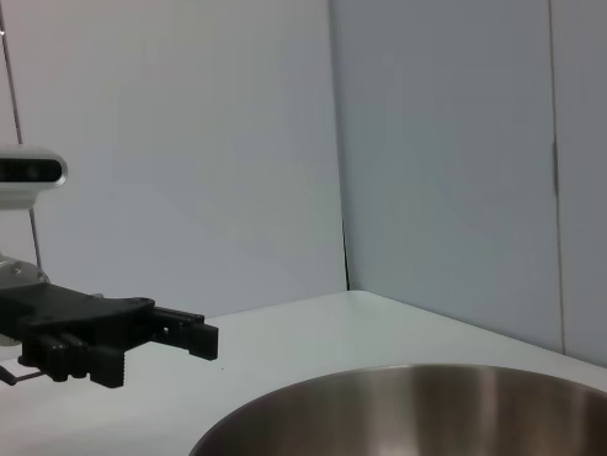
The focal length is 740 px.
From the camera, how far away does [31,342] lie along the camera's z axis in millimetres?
412

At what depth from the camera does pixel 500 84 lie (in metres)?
0.73

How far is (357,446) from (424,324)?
0.45m

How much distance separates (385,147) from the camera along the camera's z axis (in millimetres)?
920

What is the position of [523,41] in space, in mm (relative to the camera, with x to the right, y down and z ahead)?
(201, -171, 697)

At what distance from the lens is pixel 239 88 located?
3.075 feet

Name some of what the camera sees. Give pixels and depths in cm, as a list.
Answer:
- bowl (435, 452): 42.2 cm

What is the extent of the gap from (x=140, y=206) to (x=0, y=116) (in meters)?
0.18

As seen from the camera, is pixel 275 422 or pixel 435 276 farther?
pixel 435 276

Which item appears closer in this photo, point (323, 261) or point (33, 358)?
point (33, 358)

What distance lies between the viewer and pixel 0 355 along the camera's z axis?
2.794 feet

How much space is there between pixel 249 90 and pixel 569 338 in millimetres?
483

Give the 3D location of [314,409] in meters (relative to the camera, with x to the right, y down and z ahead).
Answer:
(0.006, 0.103, 0.422)

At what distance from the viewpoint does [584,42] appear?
0.64m

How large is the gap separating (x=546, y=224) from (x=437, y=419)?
337mm

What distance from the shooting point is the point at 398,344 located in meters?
0.79

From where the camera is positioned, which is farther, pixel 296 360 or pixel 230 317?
pixel 230 317

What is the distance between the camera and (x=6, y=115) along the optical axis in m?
0.82
